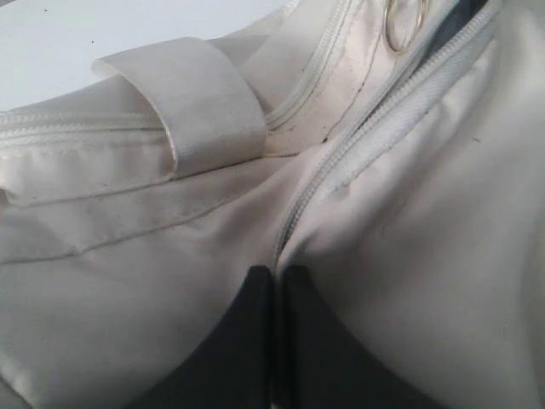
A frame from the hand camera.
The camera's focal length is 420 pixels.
Q: Estimate depth: the ribbed zipper track at x=375, y=146.
A) 31.3 cm B) 14.3 cm
A: B)
Q: How far is the spot at pixel x=156, y=219 from me, looking through this camera?
A) 13.3 cm B) 7.3 cm C) 43.5 cm D) 24.0 cm
A: A)
Q: I need to know if the spot at pixel x=289, y=220 is closer than 30 cm to the camera.
A) Yes B) No
A: A)
